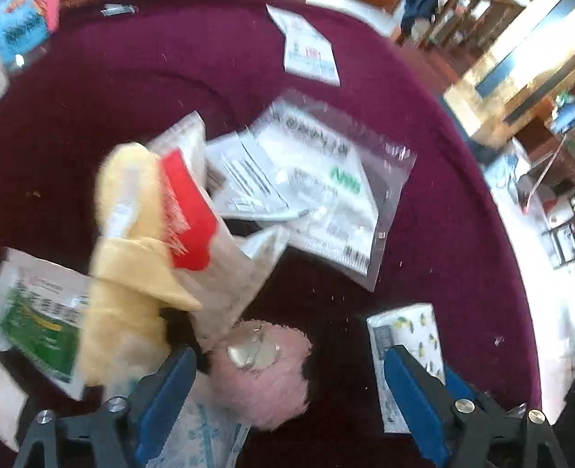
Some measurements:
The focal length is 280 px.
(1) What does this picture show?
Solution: A blurry view of a cluttered table with several packets and soft-looking items, with dark gripper fingers at the bottom corners.
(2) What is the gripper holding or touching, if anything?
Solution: Nothing clearly; a fuzzy pink item is between its fingers
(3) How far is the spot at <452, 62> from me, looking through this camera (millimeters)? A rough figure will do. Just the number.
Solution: 2078
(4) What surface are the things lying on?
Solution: A dark maroon tabletop or tablecloth with a curved edge
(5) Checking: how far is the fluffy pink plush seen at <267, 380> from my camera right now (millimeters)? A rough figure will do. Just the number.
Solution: 112
